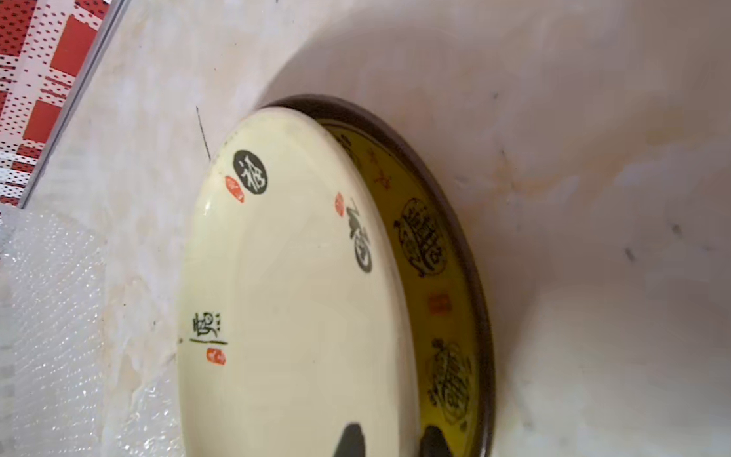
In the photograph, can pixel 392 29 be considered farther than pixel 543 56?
Yes

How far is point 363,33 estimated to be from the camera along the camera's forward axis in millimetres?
153

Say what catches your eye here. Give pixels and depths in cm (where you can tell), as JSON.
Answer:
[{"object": "cream plate", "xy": [289, 295], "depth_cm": 16.8}, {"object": "yellow plate", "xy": [446, 308]}]

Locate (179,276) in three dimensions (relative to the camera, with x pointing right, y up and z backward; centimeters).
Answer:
(-10.3, -2.4, -25.1)

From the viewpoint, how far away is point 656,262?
10.0 cm

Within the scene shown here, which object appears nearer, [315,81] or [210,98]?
[315,81]

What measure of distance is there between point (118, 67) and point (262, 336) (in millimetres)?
218

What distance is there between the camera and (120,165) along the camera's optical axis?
0.30 m

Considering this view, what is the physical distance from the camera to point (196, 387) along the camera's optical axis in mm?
195

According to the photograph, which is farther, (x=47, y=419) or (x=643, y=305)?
(x=47, y=419)

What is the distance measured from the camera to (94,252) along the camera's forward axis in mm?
334

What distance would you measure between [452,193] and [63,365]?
401mm

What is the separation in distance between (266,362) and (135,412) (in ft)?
0.57

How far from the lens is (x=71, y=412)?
1.251ft

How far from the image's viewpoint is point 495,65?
0.12m

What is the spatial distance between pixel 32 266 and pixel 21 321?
7.9cm

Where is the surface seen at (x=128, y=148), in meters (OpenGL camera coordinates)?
(-0.153, 0.049, -0.287)

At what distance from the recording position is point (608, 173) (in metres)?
0.10
